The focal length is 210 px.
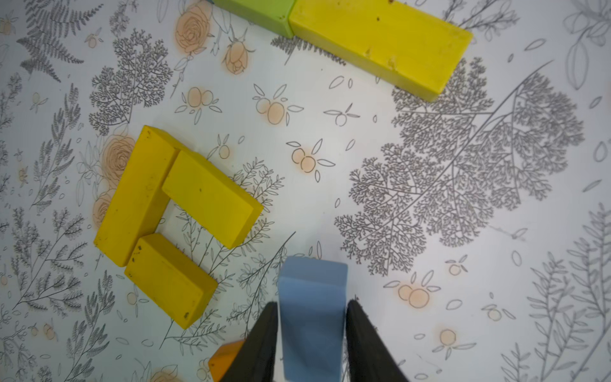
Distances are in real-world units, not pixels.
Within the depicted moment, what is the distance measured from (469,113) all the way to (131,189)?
0.209m

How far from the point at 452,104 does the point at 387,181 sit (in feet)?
0.164

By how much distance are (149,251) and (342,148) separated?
0.466 feet

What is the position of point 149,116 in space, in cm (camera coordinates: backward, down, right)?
(-15.7, -5.0, -11.7)

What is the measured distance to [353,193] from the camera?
0.127 m

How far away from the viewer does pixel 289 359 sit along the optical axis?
94 mm

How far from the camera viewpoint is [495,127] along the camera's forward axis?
0.110 meters

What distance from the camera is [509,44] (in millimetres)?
108

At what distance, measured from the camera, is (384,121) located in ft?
0.400

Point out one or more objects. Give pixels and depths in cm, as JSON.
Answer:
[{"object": "light blue block", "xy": [312, 285], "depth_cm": 8.2}]

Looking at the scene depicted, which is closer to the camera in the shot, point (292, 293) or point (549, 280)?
point (292, 293)

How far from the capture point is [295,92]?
0.435 ft

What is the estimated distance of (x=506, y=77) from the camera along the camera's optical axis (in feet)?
0.356

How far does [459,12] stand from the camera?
0.112 metres

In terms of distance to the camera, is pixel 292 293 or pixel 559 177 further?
pixel 559 177

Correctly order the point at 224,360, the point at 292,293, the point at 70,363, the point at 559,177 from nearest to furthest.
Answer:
the point at 292,293 → the point at 559,177 → the point at 224,360 → the point at 70,363

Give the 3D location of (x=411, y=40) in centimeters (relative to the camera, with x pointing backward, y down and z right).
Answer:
(-10.5, -6.8, 5.0)

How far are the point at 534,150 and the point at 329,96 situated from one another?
0.108m
